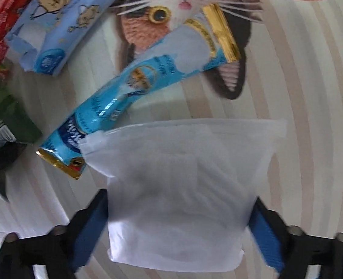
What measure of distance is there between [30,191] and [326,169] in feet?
0.702

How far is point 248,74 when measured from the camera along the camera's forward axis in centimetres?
8.8

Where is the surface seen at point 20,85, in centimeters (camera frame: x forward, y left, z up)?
(9.5, 10.6, 3.8)

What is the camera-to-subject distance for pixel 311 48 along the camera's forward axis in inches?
3.15

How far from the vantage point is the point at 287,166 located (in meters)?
0.095

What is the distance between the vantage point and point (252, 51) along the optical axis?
0.085 meters

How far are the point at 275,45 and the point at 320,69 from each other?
35 millimetres

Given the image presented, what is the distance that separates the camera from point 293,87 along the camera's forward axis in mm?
86

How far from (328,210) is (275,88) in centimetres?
10.7

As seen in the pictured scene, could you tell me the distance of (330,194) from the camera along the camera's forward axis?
9.7cm

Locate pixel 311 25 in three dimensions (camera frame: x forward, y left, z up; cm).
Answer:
(7.6, -8.8, 7.2)

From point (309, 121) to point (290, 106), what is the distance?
1.7cm

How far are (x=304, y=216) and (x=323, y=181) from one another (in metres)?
0.028

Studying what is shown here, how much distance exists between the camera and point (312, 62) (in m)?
0.082

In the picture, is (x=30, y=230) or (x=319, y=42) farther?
(x=30, y=230)

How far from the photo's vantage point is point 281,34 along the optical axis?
8.0cm

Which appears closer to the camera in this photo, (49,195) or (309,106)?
(309,106)

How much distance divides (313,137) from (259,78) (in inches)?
2.01

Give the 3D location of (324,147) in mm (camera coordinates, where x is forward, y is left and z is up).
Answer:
(91, -99, -5)

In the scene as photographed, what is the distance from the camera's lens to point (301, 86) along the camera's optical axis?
8.6 cm

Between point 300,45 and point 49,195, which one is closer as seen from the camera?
point 300,45
